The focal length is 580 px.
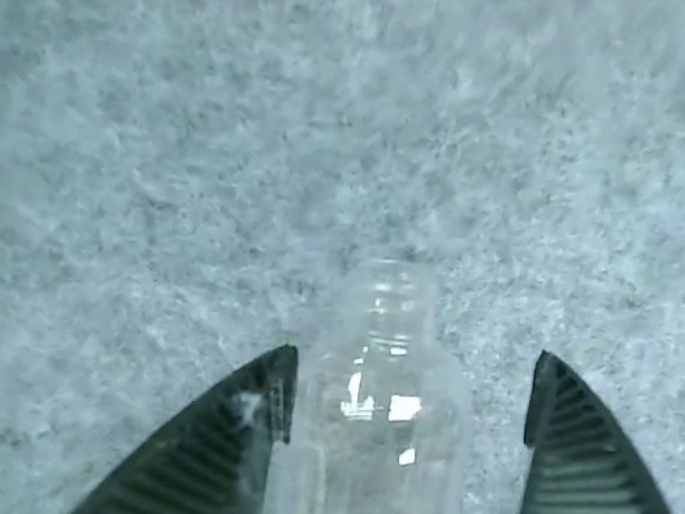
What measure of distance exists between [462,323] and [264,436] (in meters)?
0.062

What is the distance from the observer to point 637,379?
0.152m

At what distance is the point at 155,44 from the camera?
0.126m

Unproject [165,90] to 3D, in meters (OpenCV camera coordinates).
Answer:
(-0.039, -0.036, 0.129)

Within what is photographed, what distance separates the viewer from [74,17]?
124 millimetres

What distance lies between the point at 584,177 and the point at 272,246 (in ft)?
0.248

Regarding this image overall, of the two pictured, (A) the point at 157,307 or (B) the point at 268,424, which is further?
(A) the point at 157,307

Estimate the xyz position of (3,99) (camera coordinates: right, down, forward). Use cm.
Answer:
(-7.3, -3.4, 12.8)

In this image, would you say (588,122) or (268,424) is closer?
(268,424)

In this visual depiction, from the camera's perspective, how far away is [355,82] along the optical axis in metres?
0.130

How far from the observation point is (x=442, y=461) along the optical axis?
0.509 feet

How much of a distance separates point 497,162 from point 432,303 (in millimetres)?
37

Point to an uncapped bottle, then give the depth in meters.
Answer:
(381, 431), 0.146 meters

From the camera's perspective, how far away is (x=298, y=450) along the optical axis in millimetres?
146

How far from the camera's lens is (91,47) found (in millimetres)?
126

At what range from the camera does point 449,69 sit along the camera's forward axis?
13.1cm

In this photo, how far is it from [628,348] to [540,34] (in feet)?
0.266

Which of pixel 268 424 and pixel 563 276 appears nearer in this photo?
pixel 268 424
